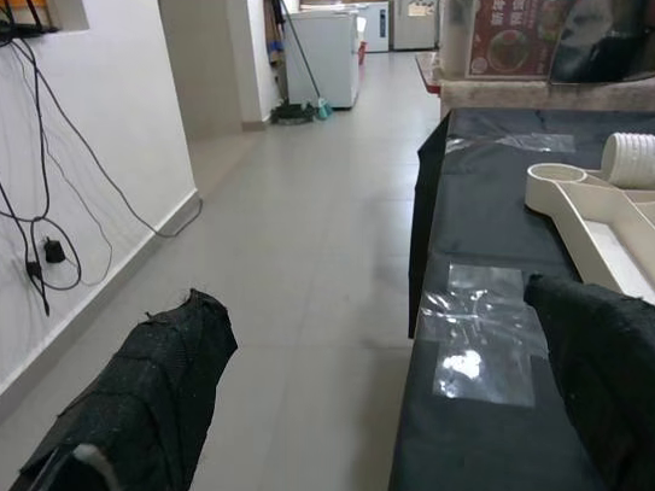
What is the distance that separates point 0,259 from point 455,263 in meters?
1.255

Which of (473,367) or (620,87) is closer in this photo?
(473,367)

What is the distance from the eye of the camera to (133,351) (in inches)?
3.09

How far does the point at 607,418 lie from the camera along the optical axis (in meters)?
0.074

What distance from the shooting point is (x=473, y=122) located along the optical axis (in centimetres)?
80.8

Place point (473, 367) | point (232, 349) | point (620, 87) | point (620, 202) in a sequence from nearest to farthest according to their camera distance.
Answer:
1. point (232, 349)
2. point (473, 367)
3. point (620, 202)
4. point (620, 87)

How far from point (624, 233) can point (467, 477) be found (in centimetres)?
29.3

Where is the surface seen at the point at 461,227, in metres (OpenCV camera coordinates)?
(0.131, -0.017, 0.472)

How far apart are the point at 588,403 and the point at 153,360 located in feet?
0.233

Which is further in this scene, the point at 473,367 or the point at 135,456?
the point at 473,367

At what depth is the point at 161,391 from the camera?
0.073 meters

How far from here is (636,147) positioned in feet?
1.407

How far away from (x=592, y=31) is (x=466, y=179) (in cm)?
74.3

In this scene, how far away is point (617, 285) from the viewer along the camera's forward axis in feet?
1.059

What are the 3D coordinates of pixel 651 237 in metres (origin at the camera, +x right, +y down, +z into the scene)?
(0.267, -0.007, 0.387)

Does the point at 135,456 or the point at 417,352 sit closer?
the point at 135,456

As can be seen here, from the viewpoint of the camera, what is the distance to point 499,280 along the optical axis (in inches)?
15.08

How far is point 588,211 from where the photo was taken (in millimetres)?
441

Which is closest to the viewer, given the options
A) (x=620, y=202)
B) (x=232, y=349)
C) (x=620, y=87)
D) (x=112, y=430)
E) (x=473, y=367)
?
(x=112, y=430)

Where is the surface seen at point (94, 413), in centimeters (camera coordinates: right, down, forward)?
(-3.1, 2.2, 6.6)

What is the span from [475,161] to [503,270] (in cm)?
27.6

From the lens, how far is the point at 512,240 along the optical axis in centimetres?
43.7

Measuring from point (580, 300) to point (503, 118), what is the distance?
0.812m
